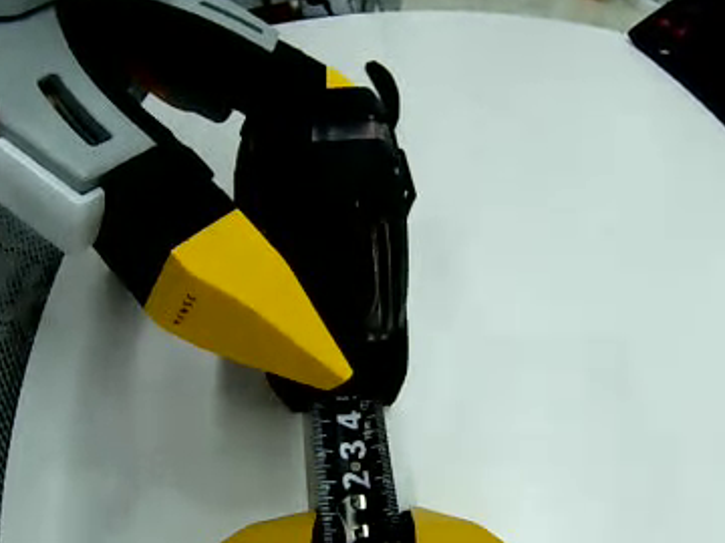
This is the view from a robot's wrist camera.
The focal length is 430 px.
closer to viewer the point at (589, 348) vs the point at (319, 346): the point at (319, 346)
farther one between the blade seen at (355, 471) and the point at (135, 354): the point at (135, 354)
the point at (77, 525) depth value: 0.112 metres
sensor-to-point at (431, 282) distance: 0.169 metres
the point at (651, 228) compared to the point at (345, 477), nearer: the point at (345, 477)
